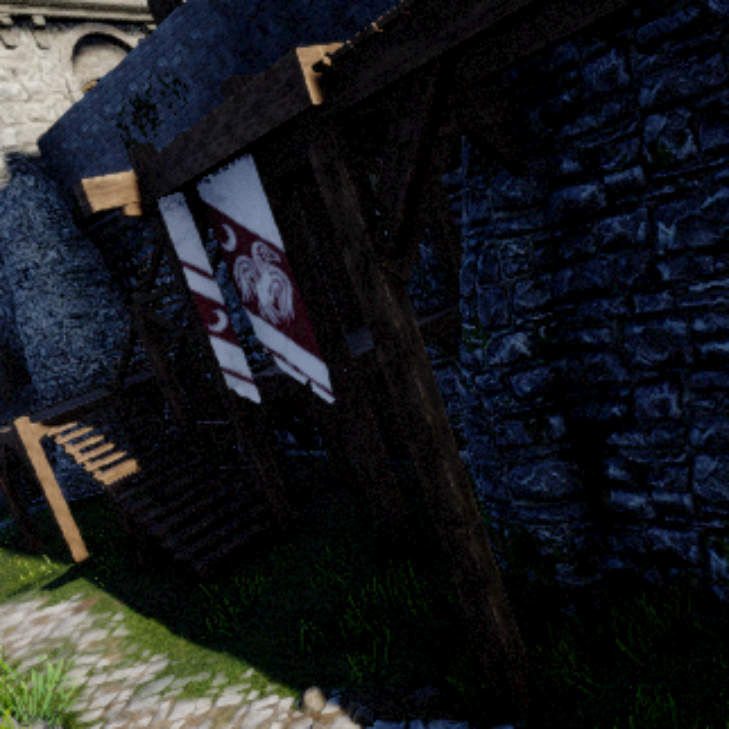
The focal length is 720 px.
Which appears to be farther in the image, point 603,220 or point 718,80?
point 603,220

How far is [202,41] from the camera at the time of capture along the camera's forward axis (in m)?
14.6

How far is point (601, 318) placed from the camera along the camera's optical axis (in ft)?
22.6

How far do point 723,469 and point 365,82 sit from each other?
175 inches

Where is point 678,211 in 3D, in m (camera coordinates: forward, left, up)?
(6.09, -2.78, 1.36)

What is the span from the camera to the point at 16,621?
1369 centimetres

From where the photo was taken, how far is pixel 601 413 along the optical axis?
23.2ft

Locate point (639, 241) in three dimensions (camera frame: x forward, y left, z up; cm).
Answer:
(640, -255, 115)

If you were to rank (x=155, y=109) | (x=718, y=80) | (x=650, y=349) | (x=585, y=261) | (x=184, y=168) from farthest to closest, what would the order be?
(x=155, y=109) > (x=184, y=168) > (x=585, y=261) > (x=650, y=349) > (x=718, y=80)

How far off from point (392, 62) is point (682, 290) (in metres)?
3.25

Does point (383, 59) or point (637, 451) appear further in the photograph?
point (637, 451)

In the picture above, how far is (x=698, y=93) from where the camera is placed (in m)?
5.79

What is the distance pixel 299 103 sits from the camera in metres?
5.70

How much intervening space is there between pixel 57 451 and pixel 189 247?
15962mm

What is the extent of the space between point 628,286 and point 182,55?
1208 centimetres

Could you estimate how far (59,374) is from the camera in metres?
21.0

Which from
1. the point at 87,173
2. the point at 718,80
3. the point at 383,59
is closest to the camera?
the point at 383,59

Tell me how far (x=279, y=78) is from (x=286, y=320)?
2854 millimetres

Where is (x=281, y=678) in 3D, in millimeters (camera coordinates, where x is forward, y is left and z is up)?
(8524, 888, -3566)

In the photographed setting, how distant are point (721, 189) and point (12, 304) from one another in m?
21.2

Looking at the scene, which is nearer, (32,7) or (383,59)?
(383,59)

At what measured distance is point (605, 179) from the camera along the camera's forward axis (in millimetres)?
6579

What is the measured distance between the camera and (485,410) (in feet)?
25.9
